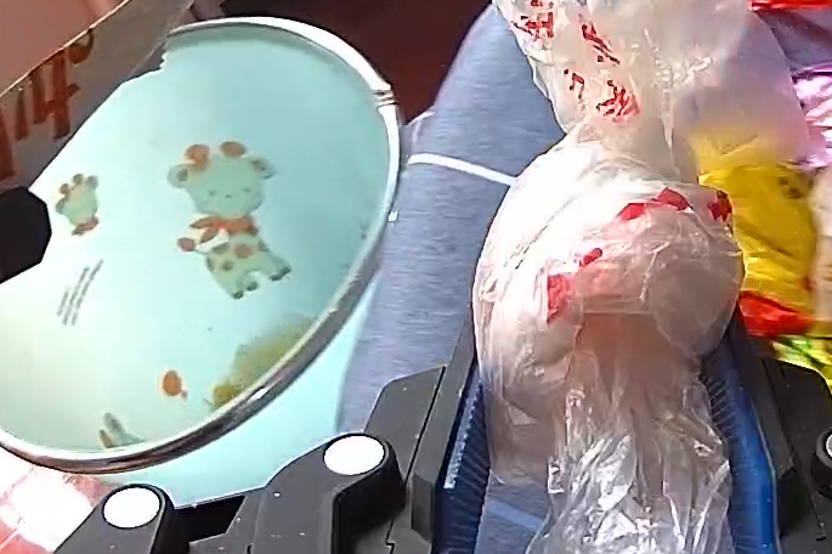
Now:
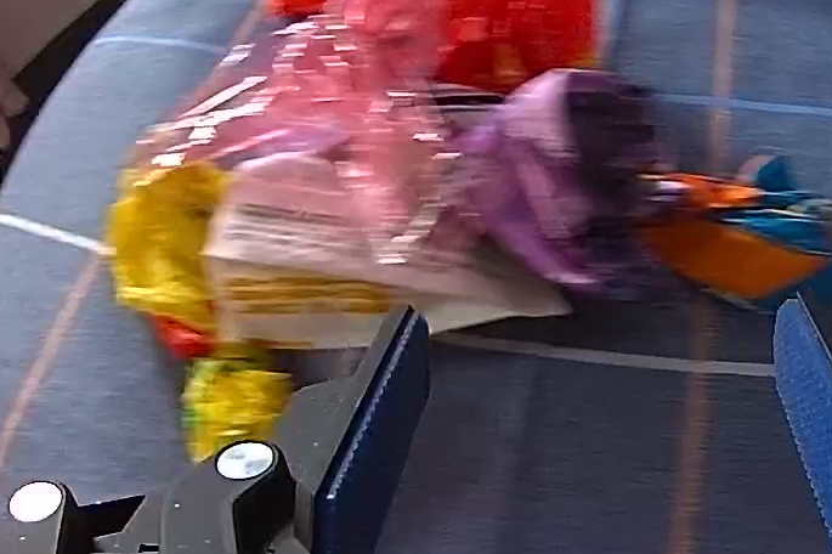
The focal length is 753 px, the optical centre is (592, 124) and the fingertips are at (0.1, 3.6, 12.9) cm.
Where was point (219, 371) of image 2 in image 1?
[825, 349]
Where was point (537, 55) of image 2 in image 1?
out of view
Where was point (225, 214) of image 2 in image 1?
[829, 198]
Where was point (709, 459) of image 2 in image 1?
out of view
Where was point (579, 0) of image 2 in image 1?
out of view
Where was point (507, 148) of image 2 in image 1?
out of view
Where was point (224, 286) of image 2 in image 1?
[826, 267]
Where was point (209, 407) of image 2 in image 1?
out of view
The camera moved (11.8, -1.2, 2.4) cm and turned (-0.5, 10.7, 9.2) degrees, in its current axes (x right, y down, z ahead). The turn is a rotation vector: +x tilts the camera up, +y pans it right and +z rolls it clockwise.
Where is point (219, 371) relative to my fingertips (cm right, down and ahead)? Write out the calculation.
In image 1: (825, 349)
Lens distortion: too large to triangulate
Depth ≈ 15.3 cm
Right of the camera ≈ -8.7 cm
Down from the camera ≈ 5.8 cm
Offset = (right, down, depth) − fingertips = (-8.7, 5.8, 15.3) − (0.1, 3.6, 12.9) = (-8.8, 2.2, 2.4) cm
Between the fingers? no
